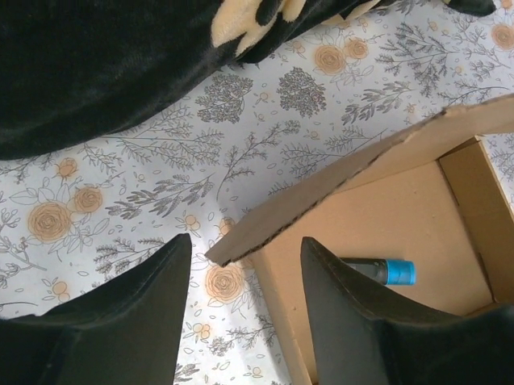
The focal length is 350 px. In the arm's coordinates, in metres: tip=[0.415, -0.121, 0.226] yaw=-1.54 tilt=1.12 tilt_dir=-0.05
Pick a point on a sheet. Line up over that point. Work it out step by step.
Sheet: at (31, 228)
Spot straight below the gripper: (215, 264)
Gap right in the image ≈ -0.180 m
Gap up in the image ≈ 0.033 m
Image right, in the arm's axes = (cos(yaw), sin(yaw)) = (cos(-1.54), sin(-1.54)) = (0.031, -1.000)
Image up, in the arm's axes = (-sin(yaw), cos(yaw)) = (1.000, 0.031)
Move = gap right × image right + gap up × image up = -0.180 × (0.031, -1.000) + 0.033 × (1.000, 0.031) = (0.027, 0.181) m
Goal = tip + move = (0.415, -0.121) + (0.027, 0.181) = (0.442, 0.060) m
Length of the move = √(0.027² + 0.181²) = 0.183 m
Lined up before the move (within 0.02 m)? 0.183 ≥ 0.02, so no
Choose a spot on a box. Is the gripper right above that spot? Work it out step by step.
Box: at (406, 202)
Spot straight below the gripper: (215, 264)
Gap right in the image ≈ 0.217 m
Gap up in the image ≈ 0.072 m
Image right, in the arm's axes = (cos(yaw), sin(yaw)) = (cos(-1.54), sin(-1.54)) = (0.031, -1.000)
Image up, in the arm's axes = (-sin(yaw), cos(yaw)) = (1.000, 0.031)
Move = gap right × image right + gap up × image up = 0.217 × (0.031, -1.000) + 0.072 × (1.000, 0.031) = (0.079, -0.215) m
Goal = tip + move = (0.415, -0.121) + (0.079, -0.215) = (0.494, -0.336) m
Length of the move = √(0.079² + (-0.215)²) = 0.229 m
Lined up (within 0.02 m)? 0.229 ≥ 0.02, so no
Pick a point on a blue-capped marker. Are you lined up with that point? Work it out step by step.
Blue-capped marker: at (392, 272)
Spot straight below the gripper: (215, 264)
Gap right in the image ≈ 0.181 m
Gap up in the image ≈ -0.008 m
Image right, in the arm's axes = (cos(yaw), sin(yaw)) = (cos(-1.54), sin(-1.54)) = (0.031, -1.000)
Image up, in the arm's axes = (-sin(yaw), cos(yaw)) = (1.000, 0.031)
Move = gap right × image right + gap up × image up = 0.181 × (0.031, -1.000) + (-0.008) × (1.000, 0.031) = (-0.002, -0.181) m
Goal = tip + move = (0.415, -0.121) + (-0.002, -0.181) = (0.413, -0.302) m
Length of the move = √((-0.002)² + (-0.181)²) = 0.181 m
Lined up (within 0.02 m)? 0.181 ≥ 0.02, so no
